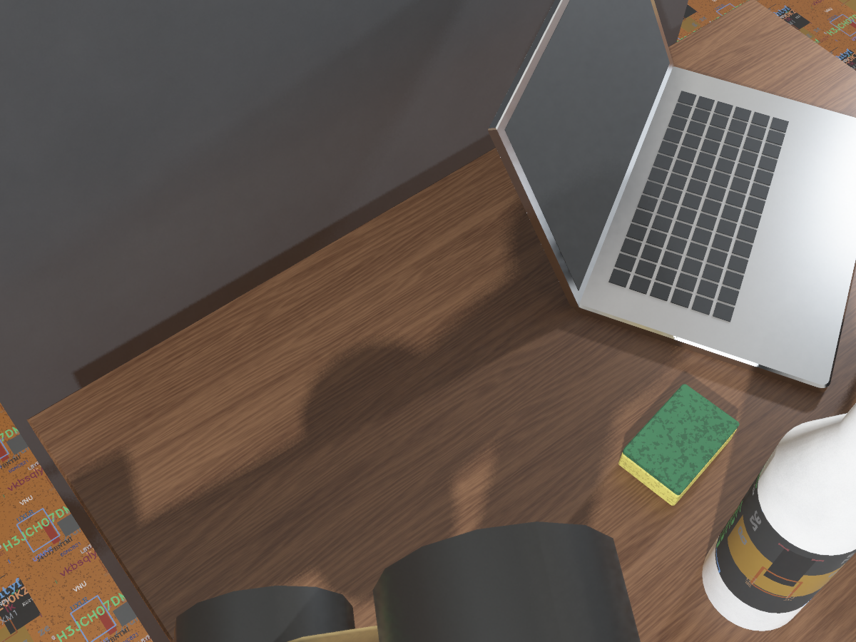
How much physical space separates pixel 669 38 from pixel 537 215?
57.6cm

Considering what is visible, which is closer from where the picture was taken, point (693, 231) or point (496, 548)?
point (496, 548)

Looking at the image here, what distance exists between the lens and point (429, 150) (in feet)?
3.742

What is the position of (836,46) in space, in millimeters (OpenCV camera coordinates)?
(946, -637, 2431)

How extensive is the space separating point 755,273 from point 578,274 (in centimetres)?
16.7

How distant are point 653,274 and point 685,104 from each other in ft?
0.735

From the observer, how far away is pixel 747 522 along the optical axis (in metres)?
0.697

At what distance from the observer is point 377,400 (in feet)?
2.888

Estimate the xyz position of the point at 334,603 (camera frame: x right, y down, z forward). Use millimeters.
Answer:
(-45, 136, 505)

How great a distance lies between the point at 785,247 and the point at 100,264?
2.033 feet

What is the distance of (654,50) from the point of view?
1.051m

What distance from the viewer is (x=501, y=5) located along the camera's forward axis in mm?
1045

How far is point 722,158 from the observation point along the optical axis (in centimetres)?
102.5

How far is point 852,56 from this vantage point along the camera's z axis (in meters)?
2.412

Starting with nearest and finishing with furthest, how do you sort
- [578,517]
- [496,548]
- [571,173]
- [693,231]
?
1. [496,548]
2. [578,517]
3. [571,173]
4. [693,231]

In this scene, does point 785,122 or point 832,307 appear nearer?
point 832,307

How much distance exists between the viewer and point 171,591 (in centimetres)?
78.5
